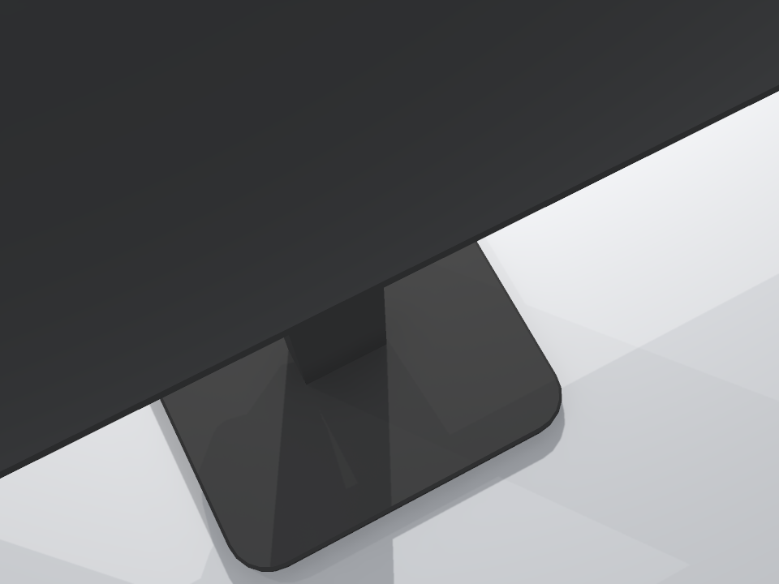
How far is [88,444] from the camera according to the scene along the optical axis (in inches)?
25.30

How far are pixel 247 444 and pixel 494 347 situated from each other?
0.526 ft

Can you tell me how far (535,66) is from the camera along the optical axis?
38.1 cm

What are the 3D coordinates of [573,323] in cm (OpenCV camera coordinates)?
(11.5, 2.0, 66.4)

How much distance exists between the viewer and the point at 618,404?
0.647m

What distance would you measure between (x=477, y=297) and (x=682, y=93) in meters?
0.215

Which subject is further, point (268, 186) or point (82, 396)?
point (82, 396)

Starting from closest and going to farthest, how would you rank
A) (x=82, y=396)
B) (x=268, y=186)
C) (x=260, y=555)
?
(x=268, y=186) → (x=82, y=396) → (x=260, y=555)

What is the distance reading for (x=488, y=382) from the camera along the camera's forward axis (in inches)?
25.28

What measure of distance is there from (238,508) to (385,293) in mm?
158

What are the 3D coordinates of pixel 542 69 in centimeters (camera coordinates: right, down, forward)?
(5.6, -8.1, 38.6)

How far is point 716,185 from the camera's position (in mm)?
694

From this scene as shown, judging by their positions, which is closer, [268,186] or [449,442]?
[268,186]

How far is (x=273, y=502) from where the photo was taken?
0.620m

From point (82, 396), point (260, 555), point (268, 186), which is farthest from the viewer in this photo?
point (260, 555)

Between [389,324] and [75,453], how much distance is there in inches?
8.09

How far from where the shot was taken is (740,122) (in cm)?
70.9

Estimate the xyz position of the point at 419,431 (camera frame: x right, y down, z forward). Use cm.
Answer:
(1.8, 8.3, 63.3)

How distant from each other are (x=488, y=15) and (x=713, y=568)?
407 millimetres

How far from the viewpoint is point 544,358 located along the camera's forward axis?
25.48 inches

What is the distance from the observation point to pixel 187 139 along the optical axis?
0.310m

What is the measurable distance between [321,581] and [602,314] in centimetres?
23.7
